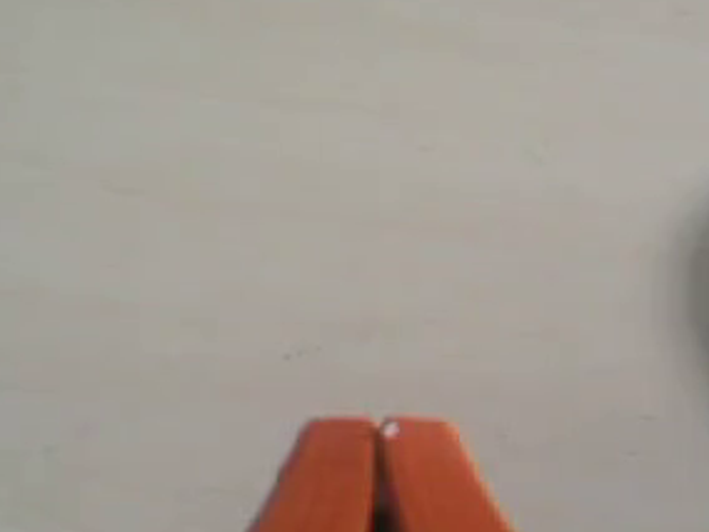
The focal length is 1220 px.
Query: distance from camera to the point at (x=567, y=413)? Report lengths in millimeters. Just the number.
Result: 369
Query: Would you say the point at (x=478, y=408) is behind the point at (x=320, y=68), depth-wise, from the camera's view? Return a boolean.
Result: False
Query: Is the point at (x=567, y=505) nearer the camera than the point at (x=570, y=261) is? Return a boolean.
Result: True
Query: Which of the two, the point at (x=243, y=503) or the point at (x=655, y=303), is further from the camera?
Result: point at (x=655, y=303)
